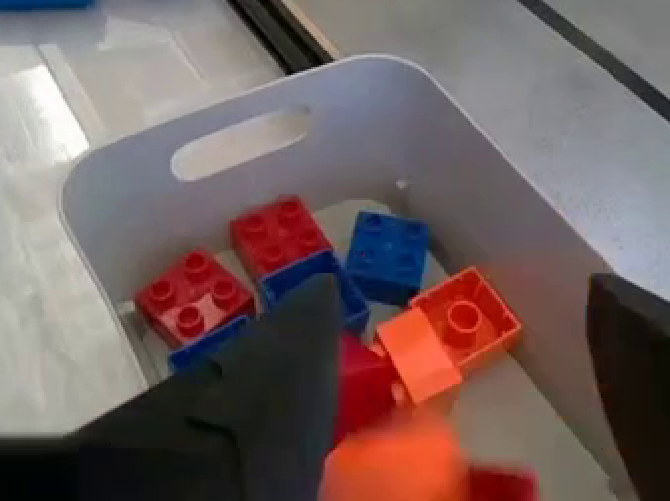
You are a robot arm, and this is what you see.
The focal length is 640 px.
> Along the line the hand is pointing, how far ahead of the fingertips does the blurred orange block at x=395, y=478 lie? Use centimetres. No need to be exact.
Depth-wise, along the approach, the blurred orange block at x=395, y=478 lies in front of the fingers by 4 centimetres.
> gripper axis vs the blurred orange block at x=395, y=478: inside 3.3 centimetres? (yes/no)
No
